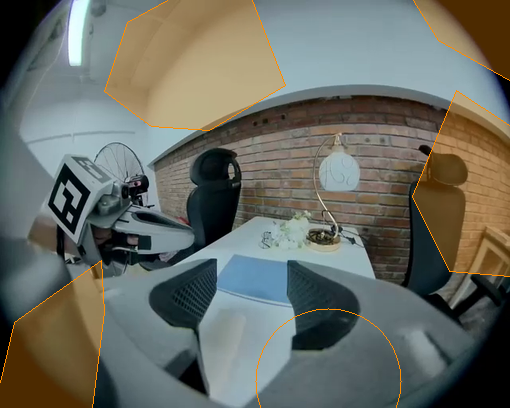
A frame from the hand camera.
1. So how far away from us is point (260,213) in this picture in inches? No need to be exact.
33
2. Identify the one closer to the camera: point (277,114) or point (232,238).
point (232,238)
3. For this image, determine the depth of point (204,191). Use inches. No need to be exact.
16
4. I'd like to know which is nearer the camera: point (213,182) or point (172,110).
point (213,182)
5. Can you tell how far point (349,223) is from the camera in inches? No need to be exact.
22
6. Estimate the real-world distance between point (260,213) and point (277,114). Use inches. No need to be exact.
26
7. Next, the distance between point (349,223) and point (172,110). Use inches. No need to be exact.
74
